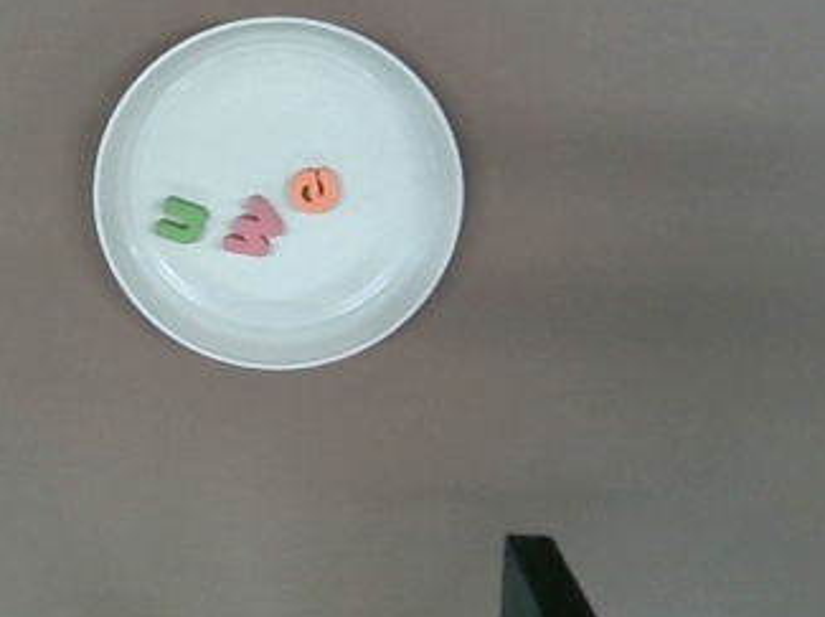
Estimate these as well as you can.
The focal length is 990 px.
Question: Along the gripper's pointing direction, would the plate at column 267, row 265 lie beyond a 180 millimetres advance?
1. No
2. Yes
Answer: 2.

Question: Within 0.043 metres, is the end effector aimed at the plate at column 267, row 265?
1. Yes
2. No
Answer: 1.

